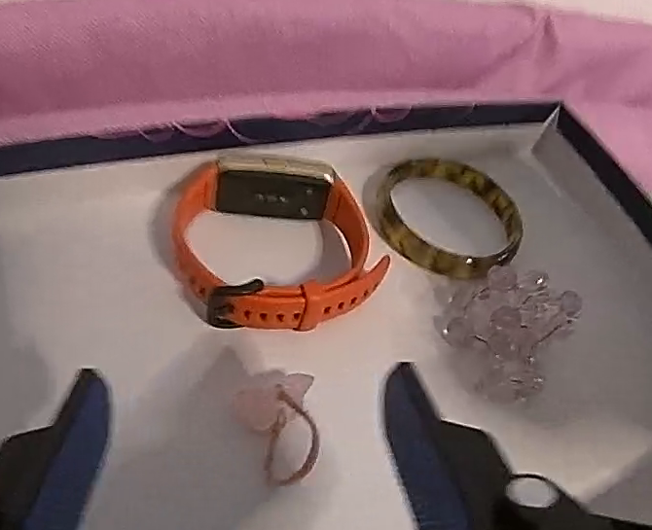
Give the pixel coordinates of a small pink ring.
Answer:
(278, 412)

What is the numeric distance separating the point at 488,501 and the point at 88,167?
17.3 centimetres

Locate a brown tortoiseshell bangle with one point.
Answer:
(449, 218)

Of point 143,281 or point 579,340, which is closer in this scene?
point 143,281

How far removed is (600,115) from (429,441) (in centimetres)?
28.3

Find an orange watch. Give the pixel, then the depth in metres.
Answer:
(273,247), 0.211 metres

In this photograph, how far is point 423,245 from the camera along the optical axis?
216mm

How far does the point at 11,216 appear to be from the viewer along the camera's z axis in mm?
188

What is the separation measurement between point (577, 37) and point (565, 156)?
11.8 centimetres

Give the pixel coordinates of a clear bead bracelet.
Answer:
(507, 330)

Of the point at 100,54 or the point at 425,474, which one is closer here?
the point at 425,474

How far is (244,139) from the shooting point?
21.6 cm

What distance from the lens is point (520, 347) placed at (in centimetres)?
19.7

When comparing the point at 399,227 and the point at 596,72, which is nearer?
the point at 399,227

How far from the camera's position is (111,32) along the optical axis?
238 mm

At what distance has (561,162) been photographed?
275 mm

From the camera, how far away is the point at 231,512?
0.486 ft

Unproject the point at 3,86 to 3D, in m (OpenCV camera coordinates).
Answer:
(-0.141, -0.079, 0.228)

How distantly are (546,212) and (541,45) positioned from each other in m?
0.132

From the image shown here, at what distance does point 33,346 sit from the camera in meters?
0.164

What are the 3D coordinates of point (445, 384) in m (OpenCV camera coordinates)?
(0.039, 0.039, 0.190)
